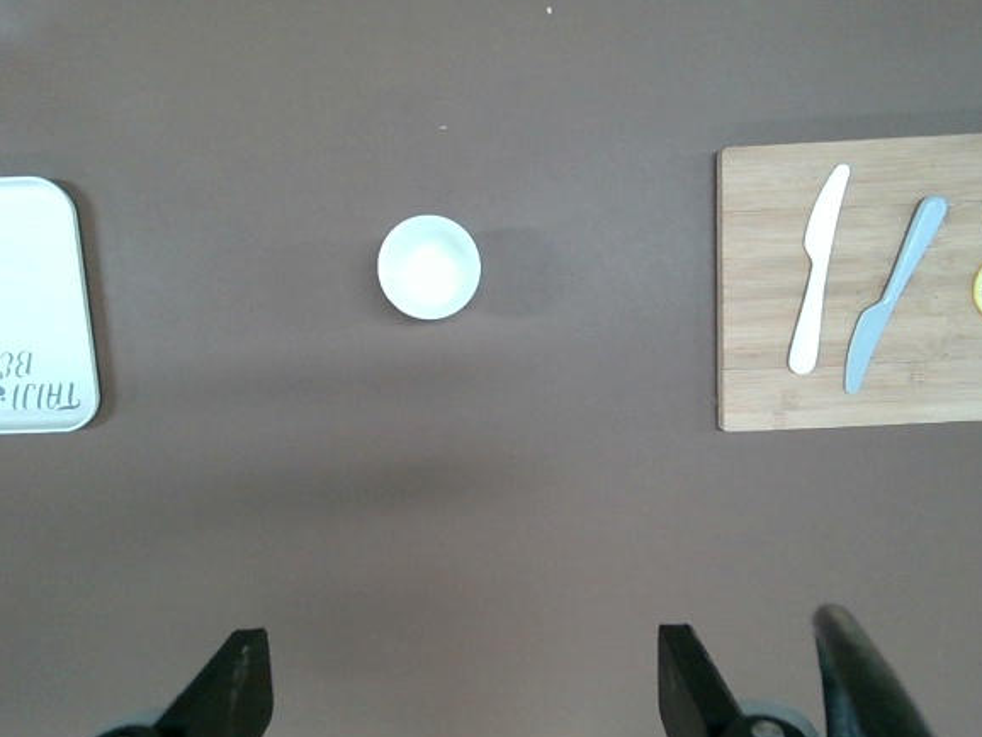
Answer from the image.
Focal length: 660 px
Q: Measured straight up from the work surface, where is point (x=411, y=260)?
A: It's 0.050 m up.
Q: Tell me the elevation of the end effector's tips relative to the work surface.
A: I'd estimate 0.423 m.
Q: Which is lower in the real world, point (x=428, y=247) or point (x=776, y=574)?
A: Point (x=776, y=574) is lower.
